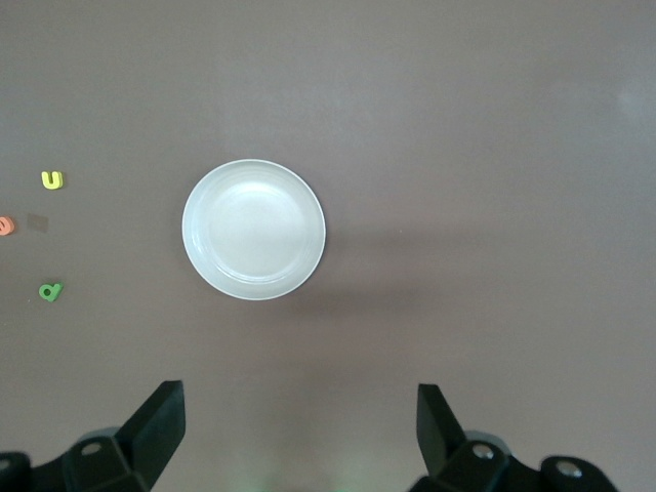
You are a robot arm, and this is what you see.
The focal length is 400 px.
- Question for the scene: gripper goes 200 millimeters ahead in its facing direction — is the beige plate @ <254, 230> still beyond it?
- yep
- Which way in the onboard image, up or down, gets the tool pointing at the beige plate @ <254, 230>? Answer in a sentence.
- Move the hand up.
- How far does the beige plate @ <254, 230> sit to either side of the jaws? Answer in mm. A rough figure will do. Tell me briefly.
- Looks like 94 millimeters to the left.
